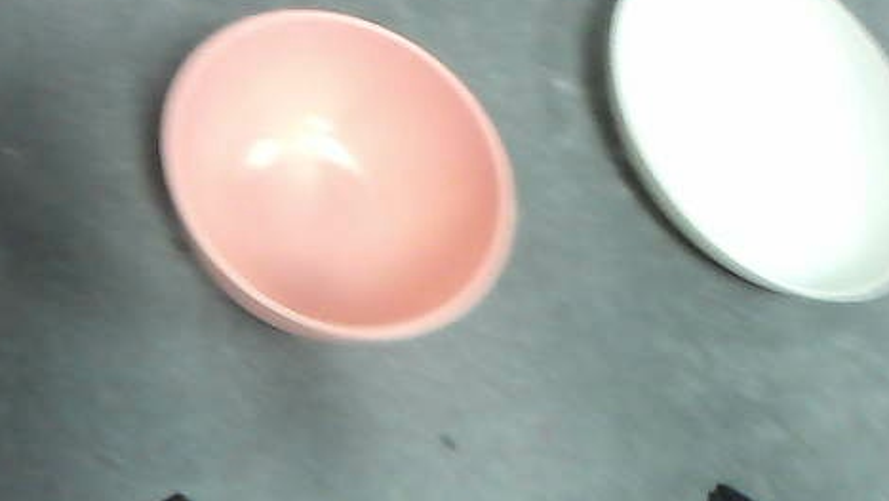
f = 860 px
### To put the white plate at pixel (768, 117) at the image centre by turning the camera, should the camera turn left or right?
[A] right [B] left
[A]

### To tow the white plate at pixel (768, 117) toward the nearer side edge of the picture, do you pull it left?
[A] no [B] yes
[A]

